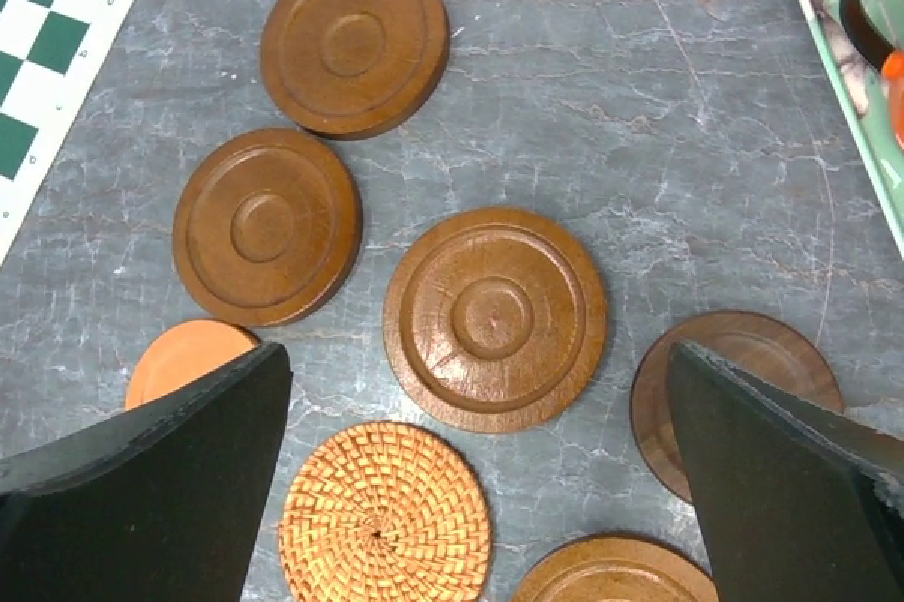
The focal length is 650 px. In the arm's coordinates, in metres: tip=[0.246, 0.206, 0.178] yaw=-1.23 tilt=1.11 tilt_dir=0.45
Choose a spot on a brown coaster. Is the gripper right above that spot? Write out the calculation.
Brown coaster: at (493, 301)
Going straight down, the gripper lands at: (556, 387)
Offset right in the image ≈ -0.030 m
Offset up in the image ≈ 0.043 m
Image right, in the arm's axes = (cos(yaw), sin(yaw)) = (cos(-1.23), sin(-1.23)) = (0.334, -0.942)
Image up, in the arm's axes = (-sin(yaw), cos(yaw)) = (0.942, 0.334)
Move = offset right × image right + offset up × image up = -0.030 × (0.334, -0.942) + 0.043 × (0.942, 0.334) = (0.030, 0.043) m
New position = tip + move = (0.246, 0.206) + (0.030, 0.043) = (0.276, 0.249) m
Distance to move = √(0.030² + 0.043²) = 0.052 m
Lined up (within 0.02 m)? 0.052 ≥ 0.02, so no
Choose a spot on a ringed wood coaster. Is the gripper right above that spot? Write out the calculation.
Ringed wood coaster: at (268, 225)
Going straight down, the gripper lands at: (556, 387)
Offset right in the image ≈ -0.154 m
Offset up in the image ≈ 0.090 m
Image right, in the arm's axes = (cos(yaw), sin(yaw)) = (cos(-1.23), sin(-1.23)) = (0.334, -0.942)
Image up, in the arm's axes = (-sin(yaw), cos(yaw)) = (0.942, 0.334)
Move = offset right × image right + offset up × image up = -0.154 × (0.334, -0.942) + 0.090 × (0.942, 0.334) = (0.033, 0.175) m
New position = tip + move = (0.246, 0.206) + (0.033, 0.175) = (0.279, 0.381) m
Distance to move = √(0.033² + 0.175²) = 0.178 m
Lined up (within 0.02 m)? 0.178 ≥ 0.02, so no
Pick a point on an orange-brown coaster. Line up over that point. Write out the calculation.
Orange-brown coaster: at (382, 526)
Going straight down, the gripper lands at: (556, 387)
Offset right in the image ≈ -0.087 m
Offset up in the image ≈ -0.065 m
Image right, in the arm's axes = (cos(yaw), sin(yaw)) = (cos(-1.23), sin(-1.23)) = (0.334, -0.942)
Image up, in the arm's axes = (-sin(yaw), cos(yaw)) = (0.942, 0.334)
Move = offset right × image right + offset up × image up = -0.087 × (0.334, -0.942) + (-0.065) × (0.942, 0.334) = (-0.090, 0.060) m
New position = tip + move = (0.246, 0.206) + (-0.090, 0.060) = (0.156, 0.266) m
Distance to move = √((-0.090)² + 0.060²) = 0.108 m
Lined up before moving (within 0.02 m)? 0.108 ≥ 0.02, so no
